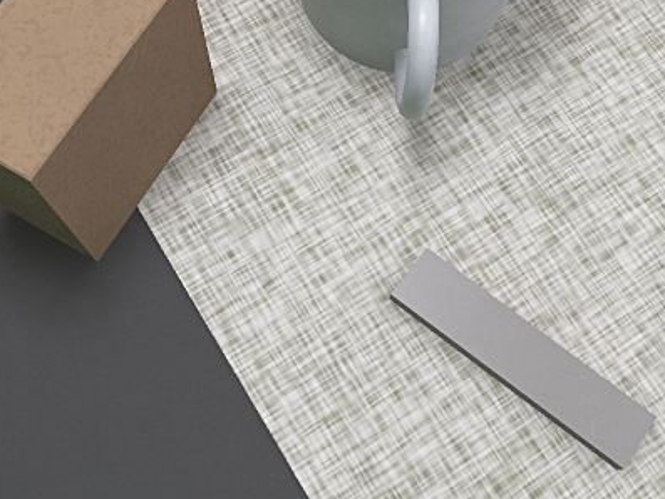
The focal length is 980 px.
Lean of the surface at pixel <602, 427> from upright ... 90°
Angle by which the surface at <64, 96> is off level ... 0°
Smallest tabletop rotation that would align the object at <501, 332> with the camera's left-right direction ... 38°
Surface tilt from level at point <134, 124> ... 90°
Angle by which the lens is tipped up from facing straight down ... 15°
